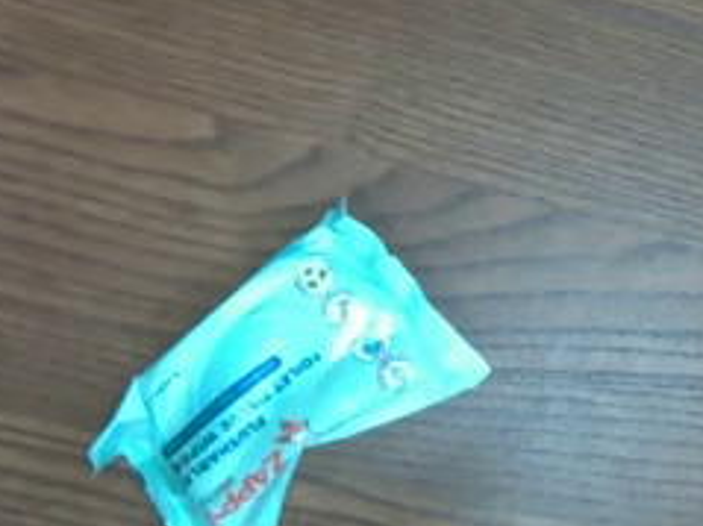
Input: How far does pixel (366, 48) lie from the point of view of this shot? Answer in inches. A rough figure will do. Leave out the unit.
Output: 15
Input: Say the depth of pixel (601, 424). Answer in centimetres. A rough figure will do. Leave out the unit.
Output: 35
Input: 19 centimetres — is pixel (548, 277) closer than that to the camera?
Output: No
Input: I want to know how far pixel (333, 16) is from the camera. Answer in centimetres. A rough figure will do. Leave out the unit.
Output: 39
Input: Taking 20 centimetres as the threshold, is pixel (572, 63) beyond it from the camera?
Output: Yes
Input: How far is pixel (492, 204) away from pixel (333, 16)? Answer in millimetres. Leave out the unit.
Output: 94
